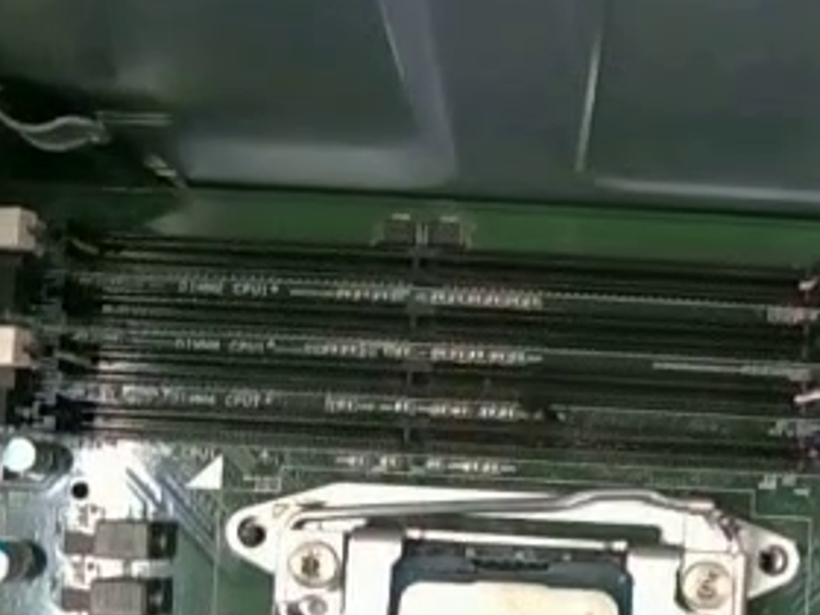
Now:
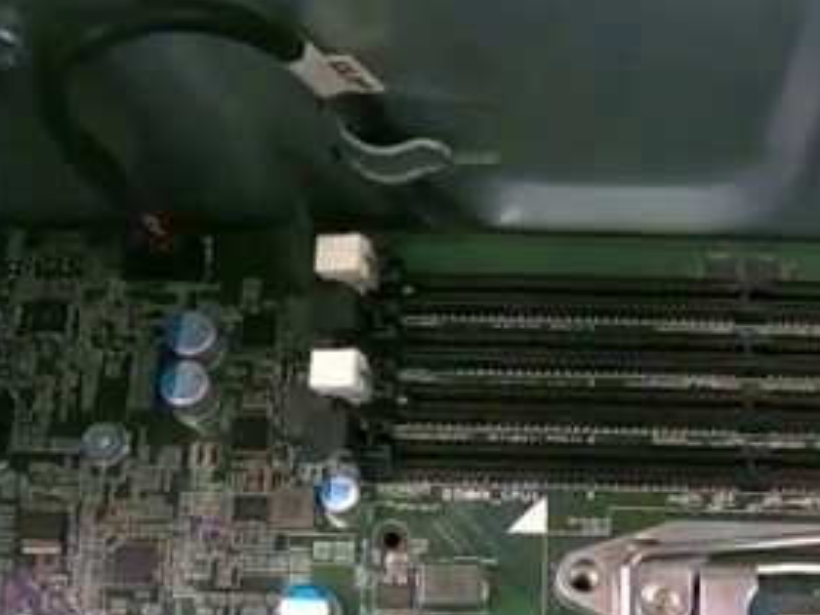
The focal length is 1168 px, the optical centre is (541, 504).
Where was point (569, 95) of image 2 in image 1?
[198, 86]
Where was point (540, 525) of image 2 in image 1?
[216, 481]
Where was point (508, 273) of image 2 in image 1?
[192, 231]
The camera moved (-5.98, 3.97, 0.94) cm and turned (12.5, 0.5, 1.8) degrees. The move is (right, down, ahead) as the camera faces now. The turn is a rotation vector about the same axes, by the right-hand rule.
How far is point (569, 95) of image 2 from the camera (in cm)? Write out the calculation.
Same point in image 1: (198, 86)
Lens distortion: small
Without the rotation = (198, 86) rotated by (-12.5, -0.5, -1.8) degrees = (196, 366)
Parallax in x = 196 - 569 = -373 px
Pixels from centre = 196 - 541 = -345 px
Depth = (focal length * move right - pixels from centre * move ahead) / parallax = (1168 * (-5.98) - (-345) * 0.94) / (-373) = (-6984.64 - (-324.3)) / (-373) = -6660.34 / (-373) = 17.9 cm
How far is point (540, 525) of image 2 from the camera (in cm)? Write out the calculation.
Same point in image 1: (216, 481)
Lens distortion: small
Without the rotation = (216, 481) rotated by (-12.5, -0.5, -1.8) degrees = (202, 750)
Parallax in x = 202 - 540 = -338 px
Pixels from centre = 202 - 541 = -339 px
Depth = (focal length * move right - pixels from centre * move ahead) / parallax = (1168 * (-5.98) - (-339) * 0.94) / (-338) = (-6984.64 - (-318.66)) / (-338) = -6665.98 / (-338) = 19.7 cm
